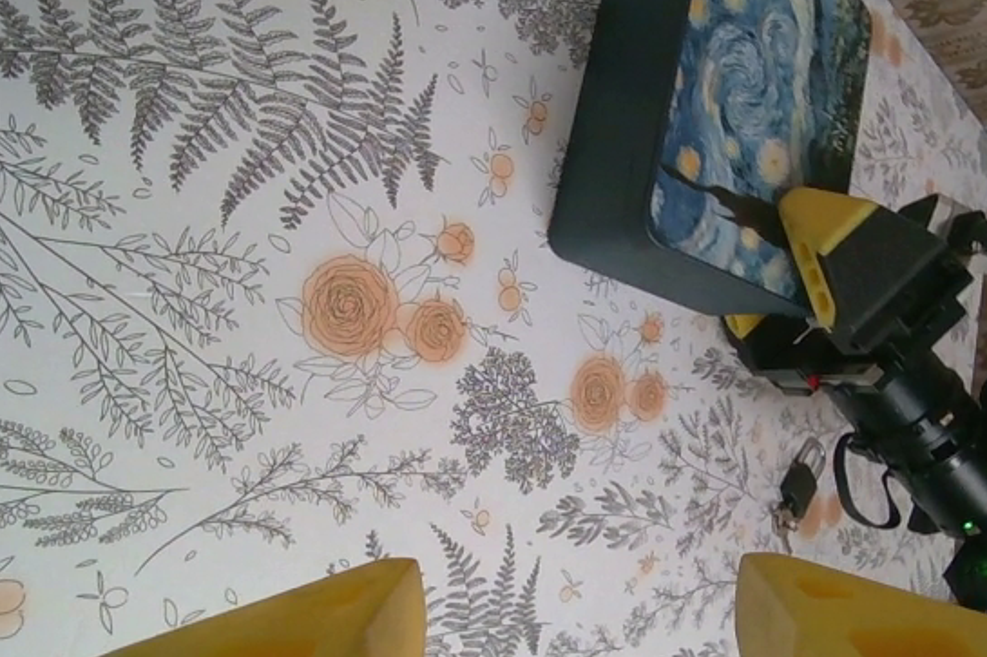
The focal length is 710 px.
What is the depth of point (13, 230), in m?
0.20
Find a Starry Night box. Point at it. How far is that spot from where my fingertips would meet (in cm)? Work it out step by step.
Where the fingertips would meet: at (581, 586), depth ≈ 9.4 cm
Starry Night box: at (728, 69), depth ≈ 31.2 cm
Ahead = object depth - fingertip depth = 31.2 - 9.4 = 21.8 cm
Right of the fingertips ≈ 7.0 cm
Down from the fingertips ≈ -14.9 cm
Straight-line distance = sqrt(ahead^2 + right^2 + down^2) = sqrt(21.8^2 + 7.0^2 + (-14.9)^2) = 27.3 cm
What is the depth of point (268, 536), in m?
0.26
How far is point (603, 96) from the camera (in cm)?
33.5
